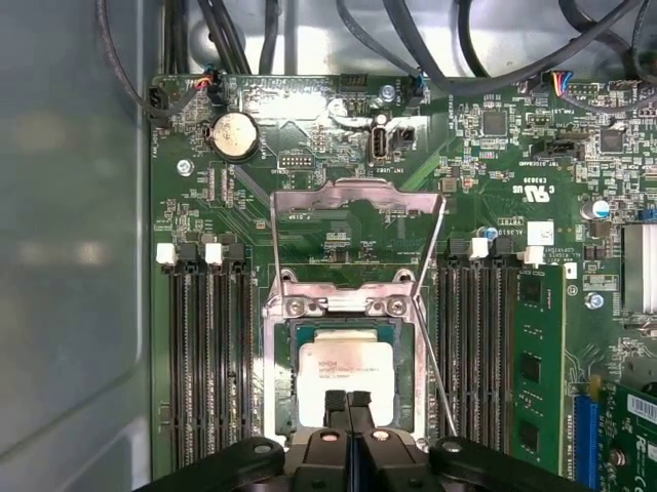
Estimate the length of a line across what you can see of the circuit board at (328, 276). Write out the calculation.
Physical size ≈ 22.5 cm
Edges: (152, 275), (624, 278)
Size in pixels = √((624 - 152)² + (278 - 275)²) = 472 px
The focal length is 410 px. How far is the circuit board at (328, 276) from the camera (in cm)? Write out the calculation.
Distance from the camera = focal length · physical size / size in pixels = 410 · 22.5 / 472 = 19.5 cm
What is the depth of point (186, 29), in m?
0.205
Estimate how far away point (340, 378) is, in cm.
18.0
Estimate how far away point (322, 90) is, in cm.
19.2
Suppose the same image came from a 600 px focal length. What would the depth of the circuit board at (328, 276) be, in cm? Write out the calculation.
Distance from the camera = focal length · physical size / size in pixels = 600 · 22.5 / 472 = 28.6 cm
